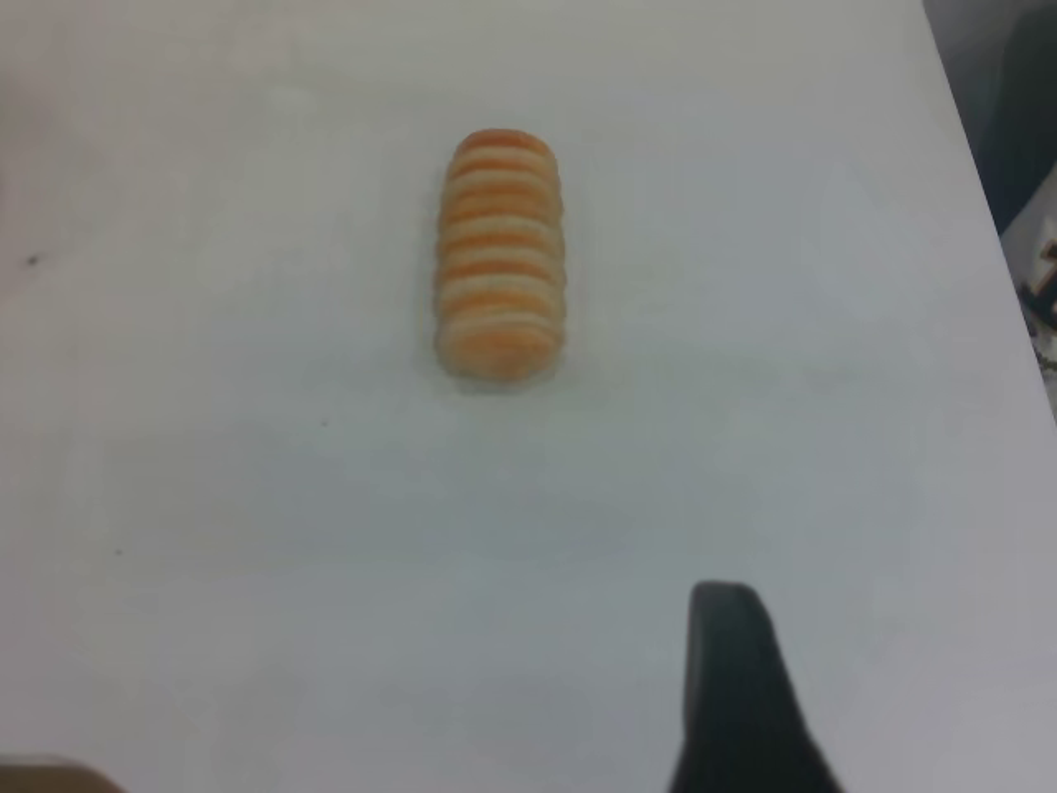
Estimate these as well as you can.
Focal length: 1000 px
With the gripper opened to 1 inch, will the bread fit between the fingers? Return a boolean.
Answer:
false
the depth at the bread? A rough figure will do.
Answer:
approximately 19 inches
